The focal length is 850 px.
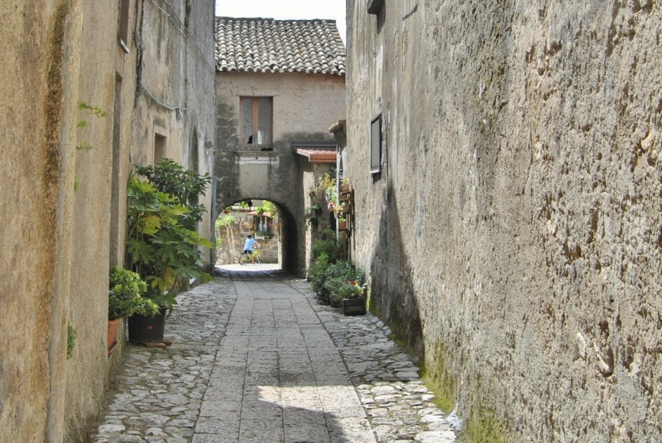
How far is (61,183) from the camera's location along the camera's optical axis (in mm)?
3771

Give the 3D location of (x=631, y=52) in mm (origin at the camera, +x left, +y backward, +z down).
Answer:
(-1038, -2941, -586)

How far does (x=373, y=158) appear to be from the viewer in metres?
10.8

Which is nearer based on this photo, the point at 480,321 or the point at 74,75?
the point at 74,75

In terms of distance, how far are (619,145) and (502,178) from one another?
1.61 m

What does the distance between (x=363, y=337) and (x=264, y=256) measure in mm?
27693

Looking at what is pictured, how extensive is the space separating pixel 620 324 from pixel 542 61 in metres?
1.40

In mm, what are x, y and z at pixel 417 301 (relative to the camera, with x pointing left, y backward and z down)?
(-768, -7570, 708)

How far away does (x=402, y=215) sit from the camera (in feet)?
28.0

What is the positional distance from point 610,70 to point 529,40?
1.09m

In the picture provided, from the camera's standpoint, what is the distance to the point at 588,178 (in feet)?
11.1

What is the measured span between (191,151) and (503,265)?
11.9 m

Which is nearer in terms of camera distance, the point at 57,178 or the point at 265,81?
the point at 57,178

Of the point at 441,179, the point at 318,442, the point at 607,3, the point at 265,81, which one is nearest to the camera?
the point at 607,3

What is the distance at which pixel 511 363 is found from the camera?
4.48 meters

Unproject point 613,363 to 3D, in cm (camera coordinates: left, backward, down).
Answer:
(-105, -316, 53)

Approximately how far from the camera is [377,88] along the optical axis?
10.7m

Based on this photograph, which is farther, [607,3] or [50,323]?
[50,323]

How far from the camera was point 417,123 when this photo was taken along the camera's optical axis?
25.0 ft

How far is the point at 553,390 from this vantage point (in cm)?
381

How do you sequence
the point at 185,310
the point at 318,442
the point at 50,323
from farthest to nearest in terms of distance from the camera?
the point at 185,310, the point at 318,442, the point at 50,323

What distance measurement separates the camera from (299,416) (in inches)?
226

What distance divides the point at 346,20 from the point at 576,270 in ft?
38.0
